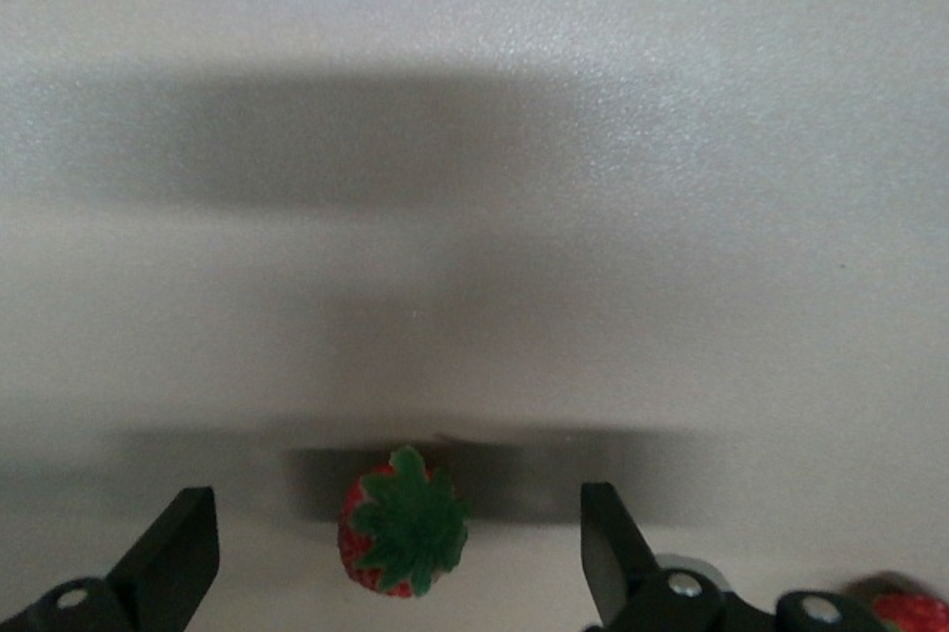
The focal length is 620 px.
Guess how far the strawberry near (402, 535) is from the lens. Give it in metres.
0.146

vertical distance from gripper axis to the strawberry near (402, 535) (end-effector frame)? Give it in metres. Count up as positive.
-0.001

